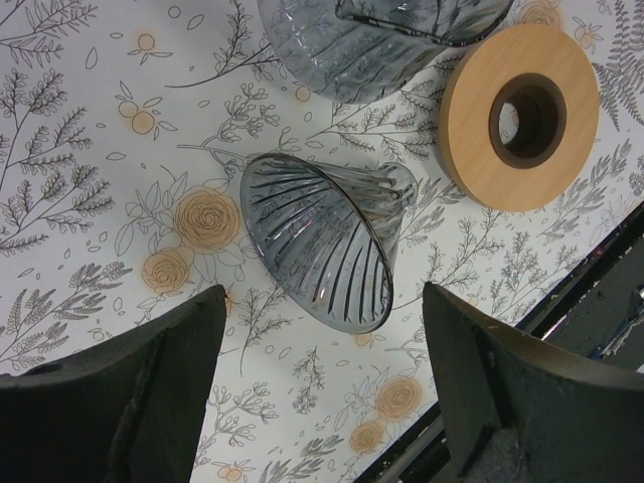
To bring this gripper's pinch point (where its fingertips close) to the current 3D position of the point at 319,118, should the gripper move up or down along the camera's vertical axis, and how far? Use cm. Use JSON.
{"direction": "up", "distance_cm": 9.7}

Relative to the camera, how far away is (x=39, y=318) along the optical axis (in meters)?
0.23

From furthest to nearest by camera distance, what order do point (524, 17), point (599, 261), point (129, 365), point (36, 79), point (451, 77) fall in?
point (599, 261)
point (524, 17)
point (451, 77)
point (36, 79)
point (129, 365)

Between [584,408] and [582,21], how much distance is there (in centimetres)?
32.5

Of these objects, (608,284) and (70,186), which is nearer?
(70,186)

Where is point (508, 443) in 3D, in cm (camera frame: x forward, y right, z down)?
(7.9, 3.7, 4.1)

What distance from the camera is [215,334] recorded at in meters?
0.14

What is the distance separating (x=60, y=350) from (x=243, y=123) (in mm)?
175

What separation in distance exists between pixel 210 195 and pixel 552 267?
0.28 meters

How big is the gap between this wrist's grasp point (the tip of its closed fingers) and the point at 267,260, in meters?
0.11

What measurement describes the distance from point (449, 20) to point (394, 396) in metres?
0.26

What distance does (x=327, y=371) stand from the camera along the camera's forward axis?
0.949ft

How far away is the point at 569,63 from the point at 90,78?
29.2 cm

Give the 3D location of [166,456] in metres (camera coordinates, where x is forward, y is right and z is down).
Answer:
(0.095, -0.039, 0.052)

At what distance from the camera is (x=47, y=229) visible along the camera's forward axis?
21.9 centimetres

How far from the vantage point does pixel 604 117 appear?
12.03 inches

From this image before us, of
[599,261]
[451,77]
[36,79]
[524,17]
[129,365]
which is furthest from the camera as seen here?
[599,261]

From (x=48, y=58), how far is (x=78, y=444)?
0.22m

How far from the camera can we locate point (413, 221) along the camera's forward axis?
0.28 metres

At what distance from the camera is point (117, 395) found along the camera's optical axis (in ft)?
0.24

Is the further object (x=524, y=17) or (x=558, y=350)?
(x=524, y=17)

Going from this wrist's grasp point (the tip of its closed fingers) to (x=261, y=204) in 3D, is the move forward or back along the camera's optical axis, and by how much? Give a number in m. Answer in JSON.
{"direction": "forward", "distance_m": 0.085}

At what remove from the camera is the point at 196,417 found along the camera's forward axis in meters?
0.12

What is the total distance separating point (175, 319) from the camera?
10.6cm

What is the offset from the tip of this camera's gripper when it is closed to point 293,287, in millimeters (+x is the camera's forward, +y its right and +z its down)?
(106, -20, 9)

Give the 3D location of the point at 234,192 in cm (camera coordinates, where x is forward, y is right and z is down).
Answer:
(24.2, -5.7, -3.1)

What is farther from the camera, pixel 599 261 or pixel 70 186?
pixel 599 261
